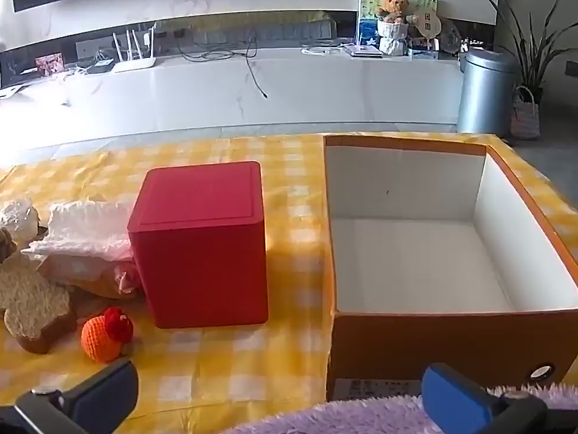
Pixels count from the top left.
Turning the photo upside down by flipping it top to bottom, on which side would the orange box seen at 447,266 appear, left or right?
Right.

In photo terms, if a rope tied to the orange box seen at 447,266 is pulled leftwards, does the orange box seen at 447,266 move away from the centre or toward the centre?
Toward the centre.

